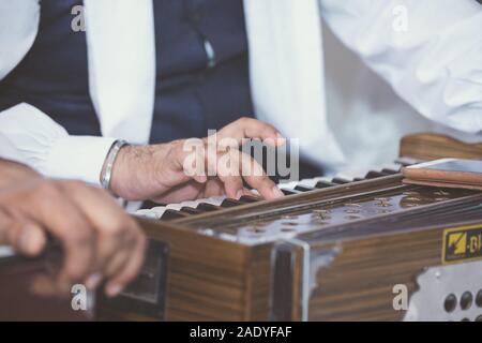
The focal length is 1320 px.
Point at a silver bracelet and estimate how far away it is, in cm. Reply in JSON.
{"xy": [110, 163], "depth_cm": 158.1}
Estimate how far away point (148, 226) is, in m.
1.231
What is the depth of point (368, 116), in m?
2.093
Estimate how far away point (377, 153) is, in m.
2.093
